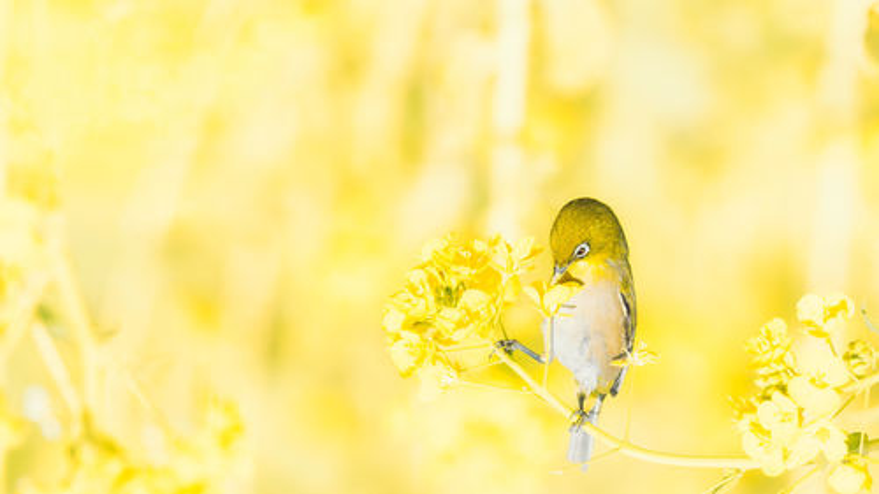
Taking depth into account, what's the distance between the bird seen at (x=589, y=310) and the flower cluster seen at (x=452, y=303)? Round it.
5 cm
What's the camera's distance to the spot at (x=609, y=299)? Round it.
47 cm
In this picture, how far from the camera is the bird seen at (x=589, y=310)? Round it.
46 cm
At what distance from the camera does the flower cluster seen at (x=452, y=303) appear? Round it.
45 cm
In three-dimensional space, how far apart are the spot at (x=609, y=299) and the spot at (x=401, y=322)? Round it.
8 cm
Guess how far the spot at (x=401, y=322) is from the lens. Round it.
45 cm
